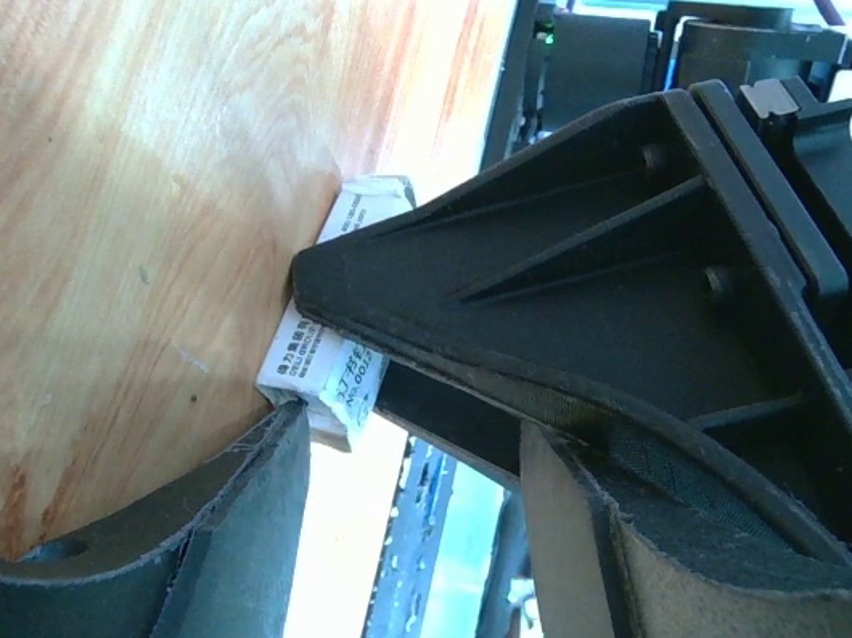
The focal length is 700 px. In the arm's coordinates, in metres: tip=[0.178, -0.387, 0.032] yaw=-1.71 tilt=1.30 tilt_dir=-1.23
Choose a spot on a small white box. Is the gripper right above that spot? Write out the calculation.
Small white box: pixel (333, 370)
Spot straight below the gripper: (359, 403)
Gap right in the image ≈ -0.009 m
Gap up in the image ≈ 0.012 m
Image right, in the arm's axes = (cos(yaw), sin(yaw)) = (cos(-1.71), sin(-1.71)) = (-0.139, -0.990)
Image up, in the arm's axes = (-sin(yaw), cos(yaw)) = (0.990, -0.139)
Move = gap right · image right + gap up · image up = -0.009 · (-0.139, -0.990) + 0.012 · (0.990, -0.139) = (0.013, 0.007) m
Target = tip + move = (0.178, -0.387) + (0.013, 0.007) = (0.191, -0.380) m
Length of the move = √(0.013² + 0.007²) = 0.015 m
Lined up (within 0.02 m)? 0.015 < 0.02, so yes
